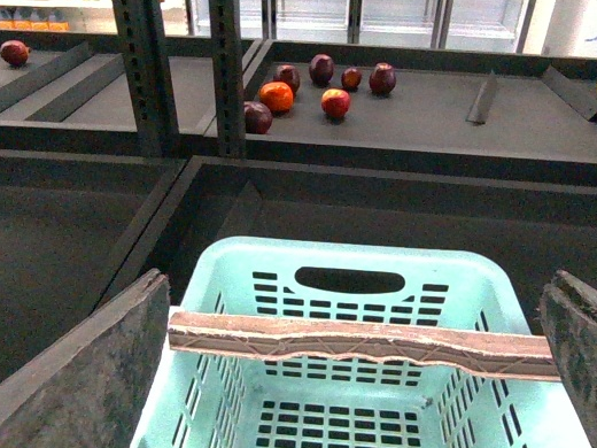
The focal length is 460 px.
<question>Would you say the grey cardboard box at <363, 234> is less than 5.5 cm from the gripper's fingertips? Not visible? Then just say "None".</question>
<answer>None</answer>
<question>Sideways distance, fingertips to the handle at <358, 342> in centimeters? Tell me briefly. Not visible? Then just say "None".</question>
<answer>1.2 cm to the right, approximately.</answer>
